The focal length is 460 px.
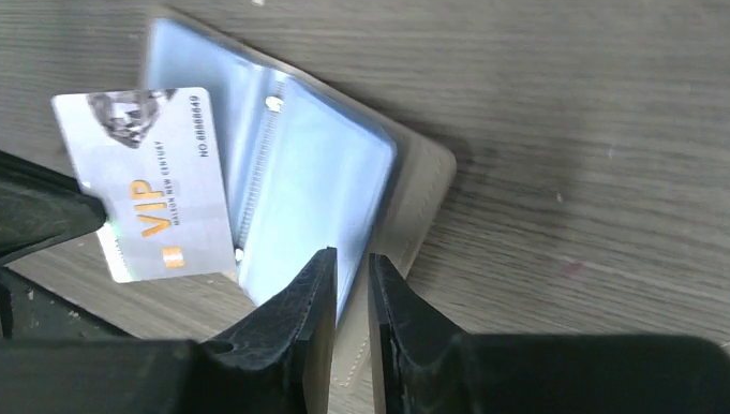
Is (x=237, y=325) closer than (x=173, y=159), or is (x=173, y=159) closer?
(x=237, y=325)

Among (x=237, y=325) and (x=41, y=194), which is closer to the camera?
(x=237, y=325)

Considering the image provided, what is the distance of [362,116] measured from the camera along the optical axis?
0.546 feet

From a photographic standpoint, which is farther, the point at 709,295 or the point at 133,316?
the point at 133,316

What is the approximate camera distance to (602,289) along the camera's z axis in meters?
0.143

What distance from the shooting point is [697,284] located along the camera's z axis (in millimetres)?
130

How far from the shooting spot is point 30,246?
0.577 ft

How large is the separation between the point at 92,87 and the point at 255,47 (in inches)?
4.66

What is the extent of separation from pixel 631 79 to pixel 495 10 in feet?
0.144

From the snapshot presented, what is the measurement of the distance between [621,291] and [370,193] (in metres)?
0.084

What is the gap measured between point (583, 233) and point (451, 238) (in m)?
0.042

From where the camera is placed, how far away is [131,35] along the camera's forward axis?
22.3 cm

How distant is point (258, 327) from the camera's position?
84 mm

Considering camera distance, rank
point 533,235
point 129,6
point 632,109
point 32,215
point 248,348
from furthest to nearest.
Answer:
point 129,6
point 32,215
point 533,235
point 632,109
point 248,348

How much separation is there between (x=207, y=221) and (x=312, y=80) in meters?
0.077

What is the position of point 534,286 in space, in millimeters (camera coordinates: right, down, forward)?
(56, 26, 153)

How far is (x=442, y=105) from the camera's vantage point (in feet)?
0.509

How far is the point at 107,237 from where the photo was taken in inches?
7.54

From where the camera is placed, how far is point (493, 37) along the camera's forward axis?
0.468 ft

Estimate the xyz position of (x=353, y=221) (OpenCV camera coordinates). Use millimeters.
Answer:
(-4, 5, 168)

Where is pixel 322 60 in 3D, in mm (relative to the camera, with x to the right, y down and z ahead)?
(-16, -55, 174)

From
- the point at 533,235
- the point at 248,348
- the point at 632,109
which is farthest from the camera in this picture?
the point at 533,235
